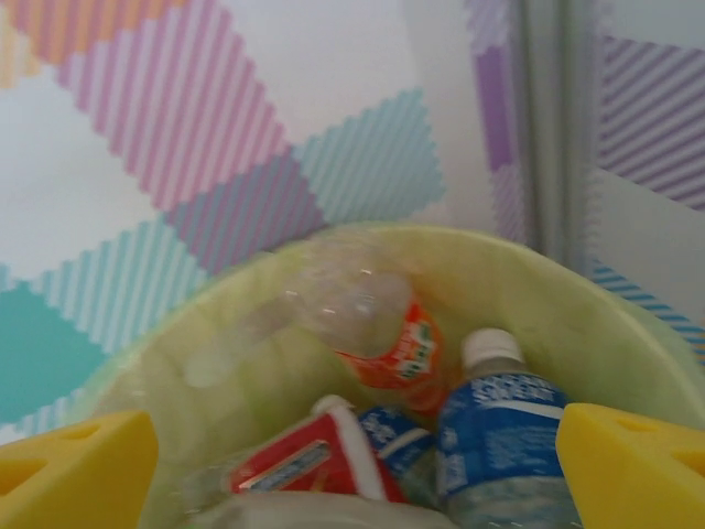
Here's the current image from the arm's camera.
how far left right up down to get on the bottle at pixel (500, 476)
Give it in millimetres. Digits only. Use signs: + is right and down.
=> 59, 76
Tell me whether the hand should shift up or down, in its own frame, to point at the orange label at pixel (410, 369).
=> down
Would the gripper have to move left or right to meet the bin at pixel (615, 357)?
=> right
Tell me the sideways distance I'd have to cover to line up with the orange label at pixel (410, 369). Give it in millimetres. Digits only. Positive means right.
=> 32
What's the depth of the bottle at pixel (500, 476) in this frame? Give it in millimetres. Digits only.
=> 169
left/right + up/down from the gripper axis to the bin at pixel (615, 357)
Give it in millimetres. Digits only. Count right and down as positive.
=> 103, 34
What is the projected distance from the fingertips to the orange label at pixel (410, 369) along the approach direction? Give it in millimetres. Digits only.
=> 118
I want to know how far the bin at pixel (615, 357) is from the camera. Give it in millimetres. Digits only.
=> 168
